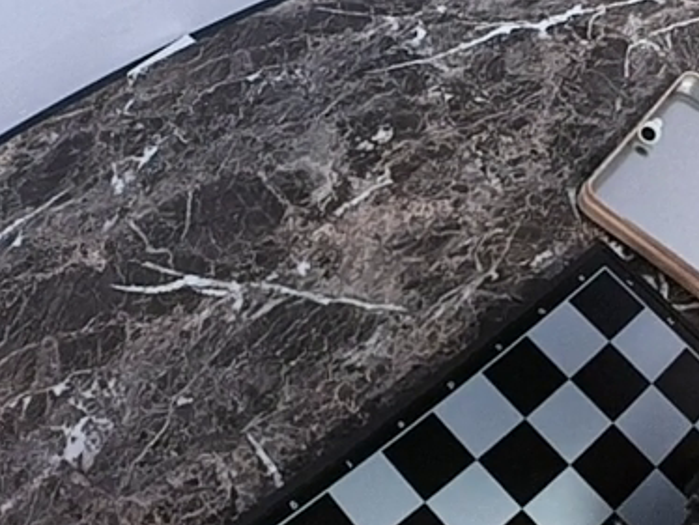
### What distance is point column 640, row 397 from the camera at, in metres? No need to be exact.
0.29 m

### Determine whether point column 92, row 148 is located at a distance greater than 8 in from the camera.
yes

